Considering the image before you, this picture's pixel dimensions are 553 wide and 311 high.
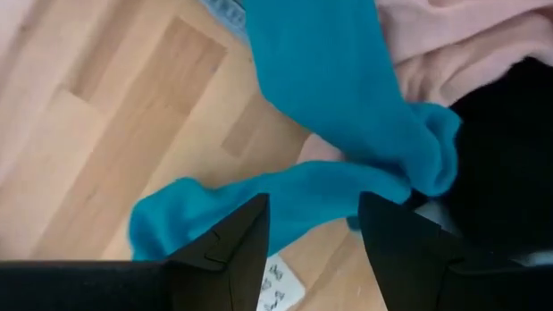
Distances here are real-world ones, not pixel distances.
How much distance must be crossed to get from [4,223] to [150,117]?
0.127 m

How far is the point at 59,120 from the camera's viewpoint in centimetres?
20.5

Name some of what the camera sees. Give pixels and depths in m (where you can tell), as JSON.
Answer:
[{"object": "white tag", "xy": [280, 284], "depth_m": 0.201}, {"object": "pink garment", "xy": [466, 40]}]

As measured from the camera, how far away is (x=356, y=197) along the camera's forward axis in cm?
16.2

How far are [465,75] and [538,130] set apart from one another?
0.178 feet

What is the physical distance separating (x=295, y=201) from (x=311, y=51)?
8.8 centimetres

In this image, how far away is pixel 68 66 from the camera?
204mm

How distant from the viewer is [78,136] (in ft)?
0.672

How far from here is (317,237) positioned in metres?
0.207

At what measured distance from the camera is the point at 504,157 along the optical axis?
0.173 meters

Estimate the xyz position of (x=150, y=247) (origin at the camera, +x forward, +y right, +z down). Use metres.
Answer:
(0.188, -0.082, 0.060)

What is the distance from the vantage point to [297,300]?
0.204m

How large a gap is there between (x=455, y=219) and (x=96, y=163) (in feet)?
0.801

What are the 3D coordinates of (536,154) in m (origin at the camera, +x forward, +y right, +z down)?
(0.169, 0.156, -0.001)

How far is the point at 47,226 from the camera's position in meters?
0.204
